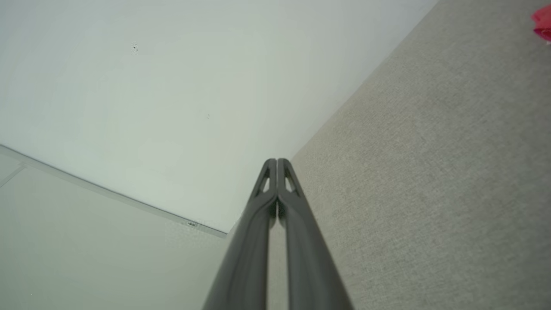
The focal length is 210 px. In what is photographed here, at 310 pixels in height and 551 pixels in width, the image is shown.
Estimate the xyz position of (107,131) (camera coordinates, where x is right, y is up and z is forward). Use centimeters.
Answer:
(-63.7, 8.1, 78.6)

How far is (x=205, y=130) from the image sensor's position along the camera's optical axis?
73.1 centimetres

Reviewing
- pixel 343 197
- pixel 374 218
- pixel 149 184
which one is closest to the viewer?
pixel 374 218

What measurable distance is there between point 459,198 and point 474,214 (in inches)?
0.62

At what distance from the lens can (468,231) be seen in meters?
0.15

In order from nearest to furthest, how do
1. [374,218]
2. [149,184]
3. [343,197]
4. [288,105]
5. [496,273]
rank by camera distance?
[496,273], [374,218], [343,197], [288,105], [149,184]

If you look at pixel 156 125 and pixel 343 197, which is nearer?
pixel 343 197

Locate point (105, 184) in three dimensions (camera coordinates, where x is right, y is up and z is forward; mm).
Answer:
(-812, -154, 987)

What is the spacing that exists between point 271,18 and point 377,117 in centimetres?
38.7

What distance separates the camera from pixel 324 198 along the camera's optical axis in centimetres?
30.9

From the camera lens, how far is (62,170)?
0.95m

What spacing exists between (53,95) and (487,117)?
44.36 inches

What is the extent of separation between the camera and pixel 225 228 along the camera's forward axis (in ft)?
3.62

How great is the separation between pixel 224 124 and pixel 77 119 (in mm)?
581

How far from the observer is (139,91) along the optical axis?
669 mm

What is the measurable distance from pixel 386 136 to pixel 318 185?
130 mm

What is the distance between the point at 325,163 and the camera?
0.36 m

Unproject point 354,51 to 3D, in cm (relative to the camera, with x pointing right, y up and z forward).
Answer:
(20.8, 26.4, 53.8)

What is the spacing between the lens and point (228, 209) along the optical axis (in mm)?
997

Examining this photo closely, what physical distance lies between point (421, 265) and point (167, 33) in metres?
0.70

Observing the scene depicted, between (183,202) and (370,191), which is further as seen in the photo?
(183,202)

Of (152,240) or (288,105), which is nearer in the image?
(288,105)

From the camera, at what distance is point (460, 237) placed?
150mm
